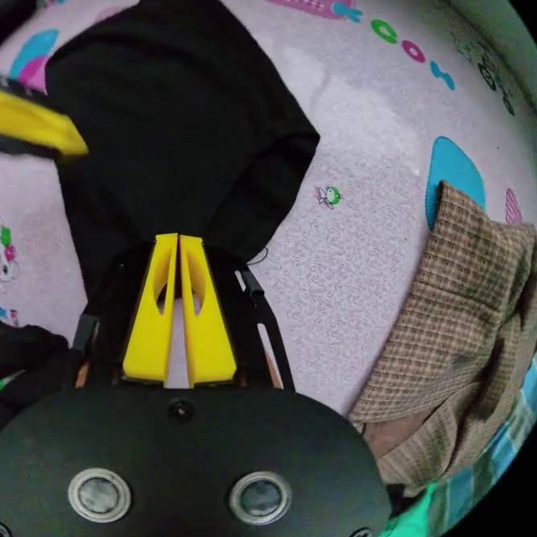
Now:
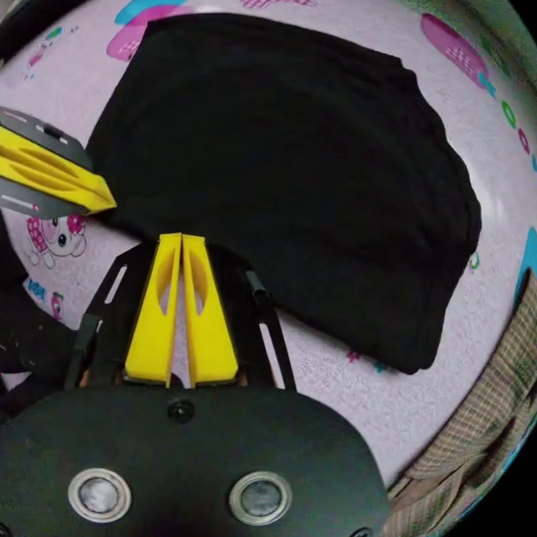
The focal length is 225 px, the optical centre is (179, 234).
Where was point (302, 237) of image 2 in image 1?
[132, 226]
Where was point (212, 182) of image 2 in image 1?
[72, 204]
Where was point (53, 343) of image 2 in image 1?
[7, 339]
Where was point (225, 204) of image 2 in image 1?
[81, 218]
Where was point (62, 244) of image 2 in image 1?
[6, 272]
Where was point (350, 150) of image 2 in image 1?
[157, 147]
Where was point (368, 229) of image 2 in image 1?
[181, 205]
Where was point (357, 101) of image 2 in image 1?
[163, 101]
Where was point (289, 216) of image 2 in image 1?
[120, 213]
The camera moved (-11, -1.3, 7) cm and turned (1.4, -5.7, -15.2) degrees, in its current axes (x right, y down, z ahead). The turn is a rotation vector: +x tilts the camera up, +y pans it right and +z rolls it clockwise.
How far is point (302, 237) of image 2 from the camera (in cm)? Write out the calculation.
In image 1: (132, 226)
Lens distortion: too large to triangulate
Depth ≈ 14.8 cm
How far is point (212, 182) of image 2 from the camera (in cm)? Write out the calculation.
In image 1: (72, 204)
Lens distortion: too large to triangulate
Depth ≈ 17.3 cm
